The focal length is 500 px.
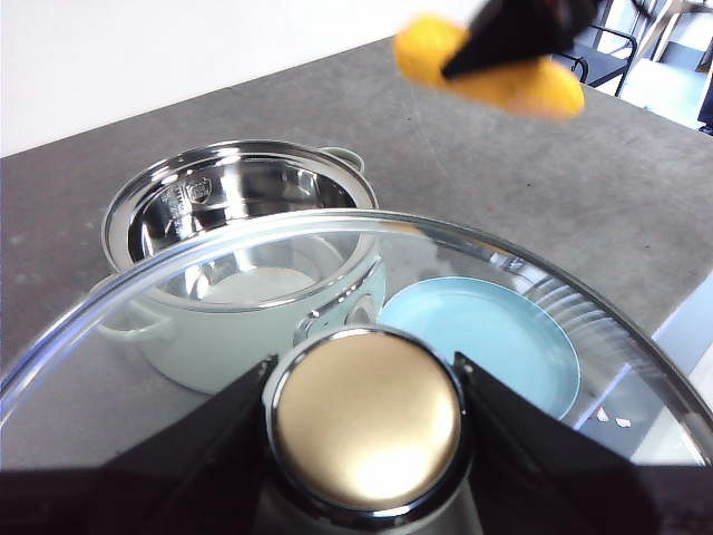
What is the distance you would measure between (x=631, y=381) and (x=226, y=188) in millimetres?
453

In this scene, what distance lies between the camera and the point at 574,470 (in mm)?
75

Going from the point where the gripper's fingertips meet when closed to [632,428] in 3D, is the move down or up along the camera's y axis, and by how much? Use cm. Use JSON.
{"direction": "down", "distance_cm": 2.6}

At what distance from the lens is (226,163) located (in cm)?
52.9

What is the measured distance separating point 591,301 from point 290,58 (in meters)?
0.943

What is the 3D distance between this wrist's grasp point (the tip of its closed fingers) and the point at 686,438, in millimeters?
104

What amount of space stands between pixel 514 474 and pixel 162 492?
2.25 inches

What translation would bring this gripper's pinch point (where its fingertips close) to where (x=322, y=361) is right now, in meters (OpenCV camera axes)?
(-0.009, -0.007, -0.027)

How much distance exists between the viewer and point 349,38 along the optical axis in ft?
3.500

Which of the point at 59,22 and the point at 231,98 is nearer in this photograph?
the point at 59,22

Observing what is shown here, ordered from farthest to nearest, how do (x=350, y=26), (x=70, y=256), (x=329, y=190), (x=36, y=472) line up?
1. (x=350, y=26)
2. (x=70, y=256)
3. (x=329, y=190)
4. (x=36, y=472)

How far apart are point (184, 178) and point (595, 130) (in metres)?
0.676

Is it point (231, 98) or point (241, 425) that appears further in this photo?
point (231, 98)

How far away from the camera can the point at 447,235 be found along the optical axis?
0.685ft

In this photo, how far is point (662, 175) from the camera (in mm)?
762

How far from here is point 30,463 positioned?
0.183 metres

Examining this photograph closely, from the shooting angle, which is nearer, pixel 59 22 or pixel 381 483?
pixel 381 483

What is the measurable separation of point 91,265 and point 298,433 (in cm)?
58.7

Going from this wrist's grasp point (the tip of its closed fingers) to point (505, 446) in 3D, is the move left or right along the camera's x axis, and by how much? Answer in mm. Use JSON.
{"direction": "right", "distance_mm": 25}

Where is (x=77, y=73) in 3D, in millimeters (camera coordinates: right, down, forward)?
(-425, -289, 752)

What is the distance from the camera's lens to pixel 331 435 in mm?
95

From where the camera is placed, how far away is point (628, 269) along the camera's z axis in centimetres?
61.5

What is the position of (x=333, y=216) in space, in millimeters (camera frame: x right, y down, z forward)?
(-13, -21, 210)

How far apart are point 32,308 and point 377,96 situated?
0.638 meters

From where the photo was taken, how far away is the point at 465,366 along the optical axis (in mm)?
120

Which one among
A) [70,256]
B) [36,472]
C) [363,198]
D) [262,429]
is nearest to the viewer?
[36,472]

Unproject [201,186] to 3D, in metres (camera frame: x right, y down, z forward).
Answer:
(-0.169, -0.084, 0.523)
